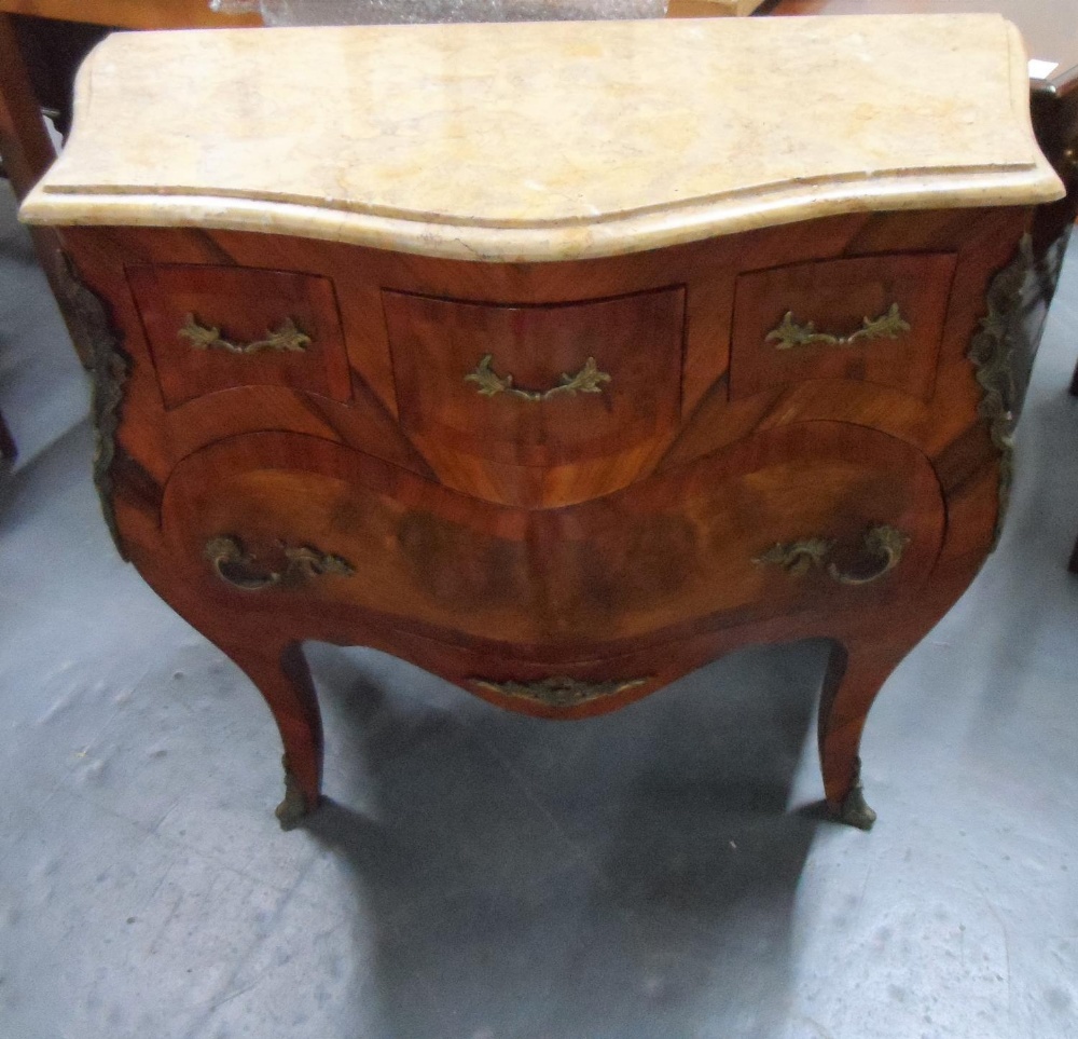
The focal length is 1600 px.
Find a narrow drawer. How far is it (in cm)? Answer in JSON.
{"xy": [538, 374], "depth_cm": 130.8}
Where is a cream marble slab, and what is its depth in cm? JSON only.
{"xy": [543, 128], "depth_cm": 133.7}
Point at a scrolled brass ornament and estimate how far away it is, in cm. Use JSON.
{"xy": [1004, 364], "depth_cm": 136.5}
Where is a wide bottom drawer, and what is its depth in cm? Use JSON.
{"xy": [562, 557], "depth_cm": 146.9}
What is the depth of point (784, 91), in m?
1.379
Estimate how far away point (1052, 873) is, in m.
1.851
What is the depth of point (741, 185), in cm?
123.9
